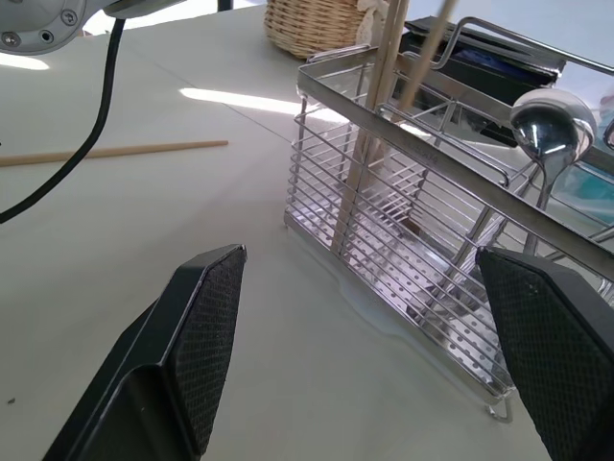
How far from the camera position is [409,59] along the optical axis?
9.71 inches

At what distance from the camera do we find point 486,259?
0.10 m

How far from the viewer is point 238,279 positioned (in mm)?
97

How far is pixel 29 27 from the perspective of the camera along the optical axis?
0.581ft

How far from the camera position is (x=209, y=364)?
71 mm

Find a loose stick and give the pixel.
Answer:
(127, 151)

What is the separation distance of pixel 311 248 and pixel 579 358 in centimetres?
25.4

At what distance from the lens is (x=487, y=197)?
0.559 ft

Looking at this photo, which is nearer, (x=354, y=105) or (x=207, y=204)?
(x=354, y=105)

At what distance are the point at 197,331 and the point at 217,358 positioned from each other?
12mm

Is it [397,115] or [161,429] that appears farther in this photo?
[397,115]

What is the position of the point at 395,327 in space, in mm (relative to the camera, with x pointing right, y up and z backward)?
(65, -68, -263)

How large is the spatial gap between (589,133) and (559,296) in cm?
18.5

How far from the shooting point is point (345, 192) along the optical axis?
25.4 cm

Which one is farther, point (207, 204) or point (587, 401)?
point (207, 204)

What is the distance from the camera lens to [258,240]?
1.031ft

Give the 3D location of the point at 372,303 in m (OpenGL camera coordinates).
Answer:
(0.051, -0.053, -0.275)
